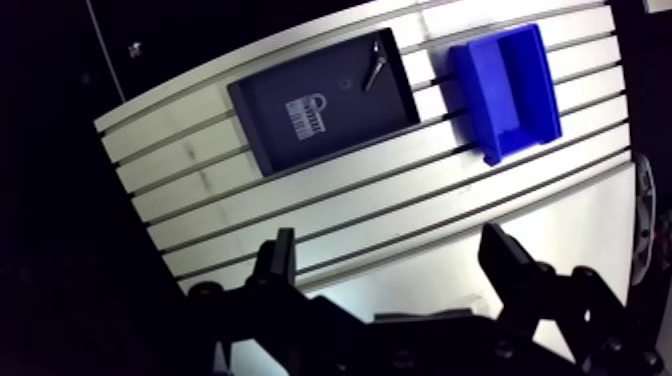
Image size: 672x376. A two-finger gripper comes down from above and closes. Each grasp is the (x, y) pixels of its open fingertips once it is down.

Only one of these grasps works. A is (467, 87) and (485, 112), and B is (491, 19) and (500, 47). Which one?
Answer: B

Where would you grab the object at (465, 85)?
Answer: [[461, 103], [490, 97]]

